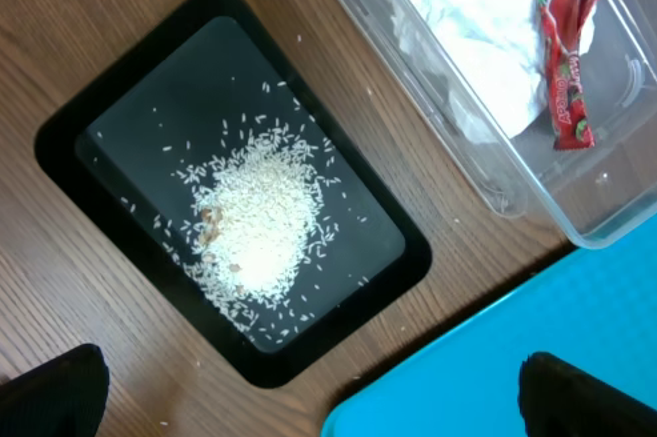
Work out how much the end effector should move sideways and vertically to point at the black tray at <183, 87>. Reply in plain English. -> 106 millimetres left and 14 millimetres up to line up with the black tray at <183, 87>.
Along the gripper's forward direction, how far do the fingertips have left to the black tray at <183, 87>? Tell me briefly. -> Approx. 281 millimetres.
